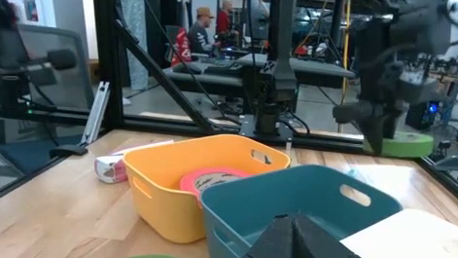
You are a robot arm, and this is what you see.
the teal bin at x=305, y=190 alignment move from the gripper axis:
Right by 4.9 centimeters, down by 12.2 centimeters.
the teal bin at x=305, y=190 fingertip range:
33.5 centimeters.
